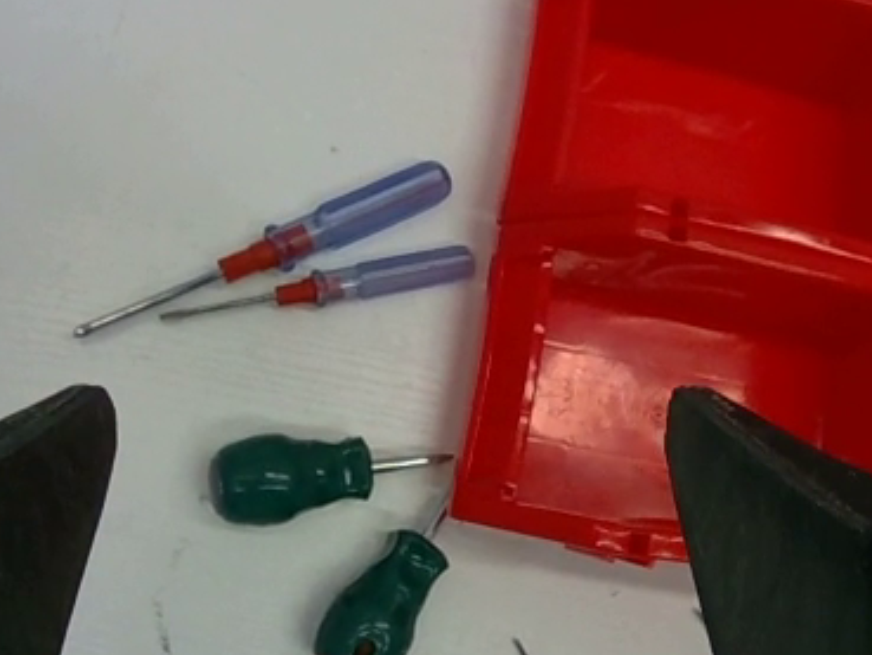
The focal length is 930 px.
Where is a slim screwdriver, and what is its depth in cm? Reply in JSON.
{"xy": [428, 268], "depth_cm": 38.1}
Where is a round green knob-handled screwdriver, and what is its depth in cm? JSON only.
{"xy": [365, 634], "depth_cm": 32.6}
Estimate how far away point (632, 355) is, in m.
0.399
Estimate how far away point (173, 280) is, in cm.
36.5
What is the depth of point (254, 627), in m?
0.347
